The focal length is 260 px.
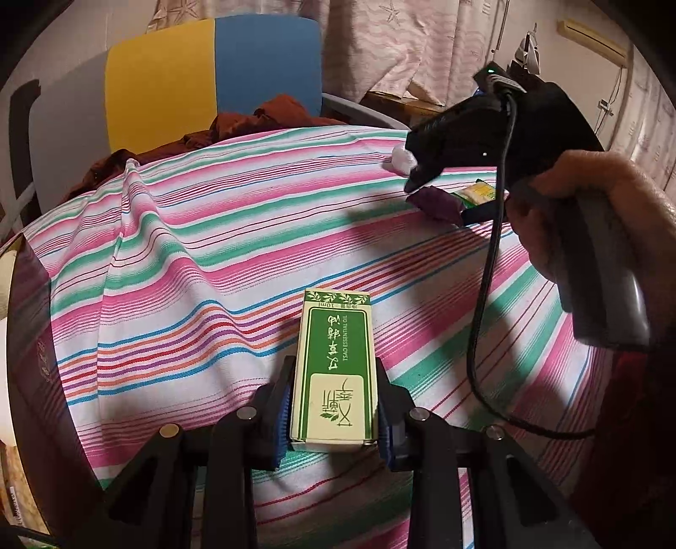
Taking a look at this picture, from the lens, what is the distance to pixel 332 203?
23.0cm

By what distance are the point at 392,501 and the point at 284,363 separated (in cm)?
7.8

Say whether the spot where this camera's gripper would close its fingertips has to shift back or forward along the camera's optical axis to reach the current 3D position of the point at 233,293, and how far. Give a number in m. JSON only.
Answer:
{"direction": "forward", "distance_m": 0.021}

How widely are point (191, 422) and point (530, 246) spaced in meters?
0.18

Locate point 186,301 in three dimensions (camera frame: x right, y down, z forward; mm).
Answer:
(-82, 4, 130)

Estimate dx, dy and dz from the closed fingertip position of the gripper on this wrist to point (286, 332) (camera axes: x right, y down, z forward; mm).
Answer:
(-25, -14, 8)

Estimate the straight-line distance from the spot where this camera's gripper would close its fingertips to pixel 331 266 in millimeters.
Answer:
71

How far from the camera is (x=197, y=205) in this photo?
0.686ft

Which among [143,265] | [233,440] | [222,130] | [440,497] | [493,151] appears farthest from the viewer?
[222,130]

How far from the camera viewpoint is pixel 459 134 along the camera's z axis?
12.6cm

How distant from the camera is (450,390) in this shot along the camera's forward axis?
124 mm

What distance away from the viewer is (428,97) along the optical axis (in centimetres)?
89.1

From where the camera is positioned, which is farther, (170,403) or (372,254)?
(372,254)

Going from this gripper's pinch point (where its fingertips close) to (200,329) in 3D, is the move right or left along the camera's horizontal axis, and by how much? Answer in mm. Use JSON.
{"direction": "left", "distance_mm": 68}

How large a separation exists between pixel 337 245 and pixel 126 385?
16.8cm

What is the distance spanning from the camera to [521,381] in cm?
12.9

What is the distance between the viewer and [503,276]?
7.64 inches

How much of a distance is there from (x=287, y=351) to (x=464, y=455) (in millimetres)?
97

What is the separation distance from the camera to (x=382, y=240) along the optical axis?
0.668ft

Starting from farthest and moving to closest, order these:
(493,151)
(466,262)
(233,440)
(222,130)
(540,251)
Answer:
(222,130)
(466,262)
(493,151)
(540,251)
(233,440)

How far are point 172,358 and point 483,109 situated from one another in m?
0.21

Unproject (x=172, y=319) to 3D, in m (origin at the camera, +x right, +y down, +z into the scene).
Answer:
(-0.091, 0.014, 0.127)

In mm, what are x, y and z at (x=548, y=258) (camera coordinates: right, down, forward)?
(102, -18, 91)

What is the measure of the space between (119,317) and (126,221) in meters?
0.11

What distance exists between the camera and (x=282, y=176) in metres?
0.26

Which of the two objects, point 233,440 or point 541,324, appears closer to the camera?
point 233,440

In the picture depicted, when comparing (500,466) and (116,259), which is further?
(116,259)
